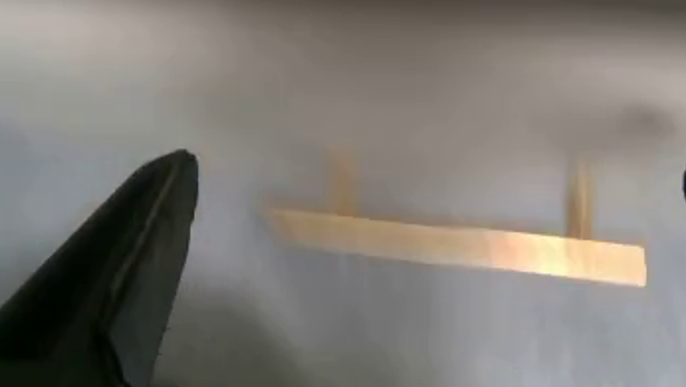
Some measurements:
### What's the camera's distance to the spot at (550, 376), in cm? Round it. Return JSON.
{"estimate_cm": 65}

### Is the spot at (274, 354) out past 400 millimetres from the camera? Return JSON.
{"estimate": true}

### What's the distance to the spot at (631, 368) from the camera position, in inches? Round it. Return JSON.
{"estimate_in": 25}

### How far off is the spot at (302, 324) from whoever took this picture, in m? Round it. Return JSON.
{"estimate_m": 0.68}

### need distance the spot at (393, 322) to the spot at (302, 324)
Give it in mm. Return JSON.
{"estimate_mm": 95}

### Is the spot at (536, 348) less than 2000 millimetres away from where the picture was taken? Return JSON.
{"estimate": true}

